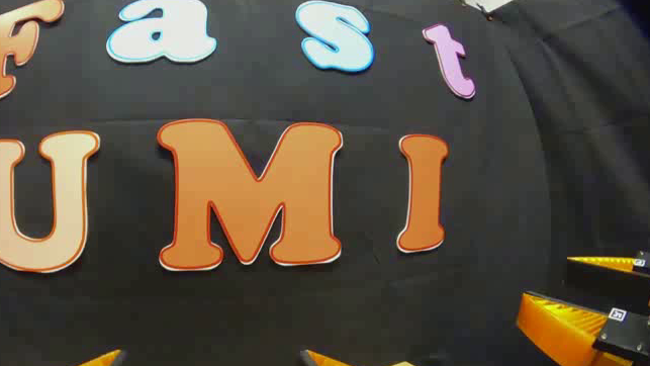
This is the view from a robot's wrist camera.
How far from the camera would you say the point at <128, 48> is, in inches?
19.6
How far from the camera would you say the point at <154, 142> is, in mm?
490
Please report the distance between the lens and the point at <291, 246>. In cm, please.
56.1
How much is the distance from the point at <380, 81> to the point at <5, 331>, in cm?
99.3
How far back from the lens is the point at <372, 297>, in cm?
62.5
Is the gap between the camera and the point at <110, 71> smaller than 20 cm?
no
